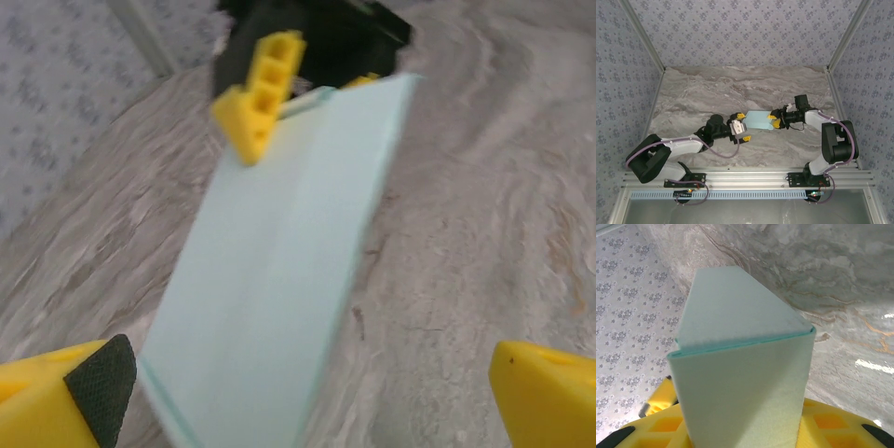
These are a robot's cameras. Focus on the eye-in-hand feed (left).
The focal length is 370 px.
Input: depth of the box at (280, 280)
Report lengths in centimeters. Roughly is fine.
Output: 14 cm.
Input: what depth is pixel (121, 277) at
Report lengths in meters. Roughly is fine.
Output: 0.34 m.
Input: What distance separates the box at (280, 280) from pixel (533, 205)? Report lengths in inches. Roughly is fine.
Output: 8 in.
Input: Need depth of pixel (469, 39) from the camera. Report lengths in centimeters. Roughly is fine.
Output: 39 cm.
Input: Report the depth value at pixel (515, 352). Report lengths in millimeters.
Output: 82 mm.
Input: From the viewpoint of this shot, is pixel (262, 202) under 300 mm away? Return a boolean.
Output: True
